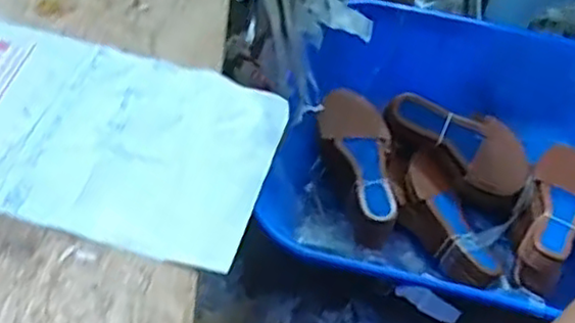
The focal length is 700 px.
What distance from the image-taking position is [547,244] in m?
1.044

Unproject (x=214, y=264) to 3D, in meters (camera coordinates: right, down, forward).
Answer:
(-0.038, 0.053, 0.364)

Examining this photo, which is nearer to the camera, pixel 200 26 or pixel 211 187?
pixel 211 187

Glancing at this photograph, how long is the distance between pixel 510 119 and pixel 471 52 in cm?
14.0

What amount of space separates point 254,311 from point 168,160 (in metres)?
0.702

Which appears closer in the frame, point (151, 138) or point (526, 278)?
point (151, 138)

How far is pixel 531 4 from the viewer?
4.716ft

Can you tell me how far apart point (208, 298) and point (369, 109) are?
15.55 inches

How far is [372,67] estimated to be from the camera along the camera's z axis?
1302 millimetres

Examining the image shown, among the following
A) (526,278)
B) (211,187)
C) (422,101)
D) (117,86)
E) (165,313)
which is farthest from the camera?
(422,101)

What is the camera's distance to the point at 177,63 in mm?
453

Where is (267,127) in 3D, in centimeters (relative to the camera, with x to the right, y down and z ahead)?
(-1.2, -2.1, 42.3)

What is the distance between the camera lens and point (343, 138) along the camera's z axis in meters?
1.119

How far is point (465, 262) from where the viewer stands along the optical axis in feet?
3.497

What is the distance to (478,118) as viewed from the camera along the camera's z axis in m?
1.159

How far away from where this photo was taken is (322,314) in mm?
1078

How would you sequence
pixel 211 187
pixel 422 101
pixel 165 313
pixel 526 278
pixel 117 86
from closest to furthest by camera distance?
1. pixel 165 313
2. pixel 211 187
3. pixel 117 86
4. pixel 526 278
5. pixel 422 101

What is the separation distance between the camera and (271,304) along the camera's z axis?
1.077 m

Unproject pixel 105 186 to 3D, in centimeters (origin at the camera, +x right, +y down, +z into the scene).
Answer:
(-10.2, 1.4, 39.7)

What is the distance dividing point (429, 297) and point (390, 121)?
0.972 ft

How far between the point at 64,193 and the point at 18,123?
0.197 feet

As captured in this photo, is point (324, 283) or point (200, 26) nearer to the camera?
point (200, 26)

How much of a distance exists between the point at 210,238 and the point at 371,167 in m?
0.752
